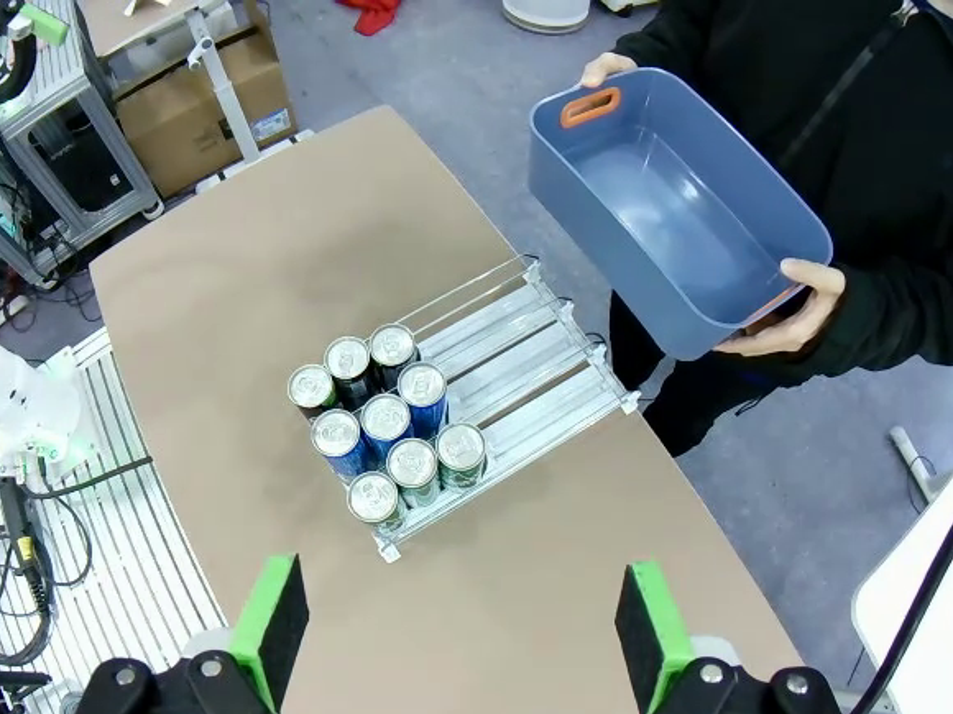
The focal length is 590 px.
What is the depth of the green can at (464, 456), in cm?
59.0
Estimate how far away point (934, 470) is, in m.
1.617
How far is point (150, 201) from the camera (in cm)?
181.5
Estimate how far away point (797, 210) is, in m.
0.481
